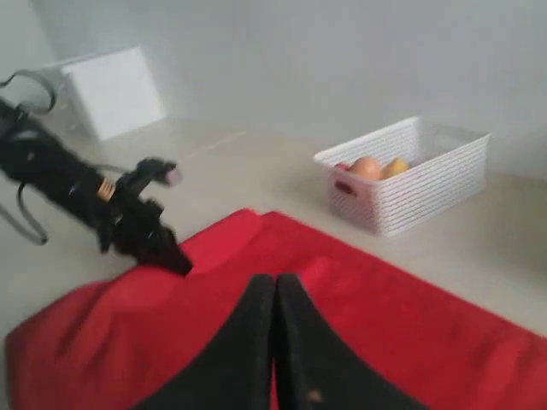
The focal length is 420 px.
Question: Is the white box at x=112, y=90 at less than 200cm from the camera?
Answer: Yes.

Question: how far away is the point at x=526, y=320 from the camera in this shot
(in cm) Number only.
Answer: 40.6

Question: What's the depth of the point at x=482, y=122 in this frame? (in cm) Number only.
Answer: 66.4

